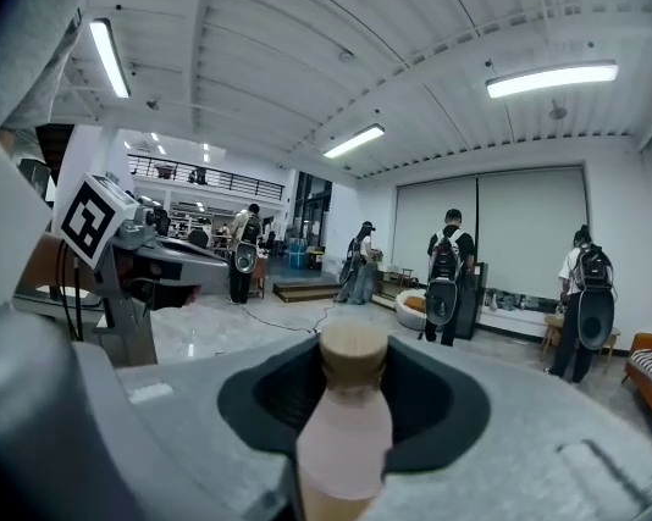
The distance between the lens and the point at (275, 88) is 6 ft.
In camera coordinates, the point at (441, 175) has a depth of 10 ft.
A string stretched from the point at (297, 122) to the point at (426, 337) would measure 12 ft.
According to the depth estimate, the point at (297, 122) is 8 ft from the camera.
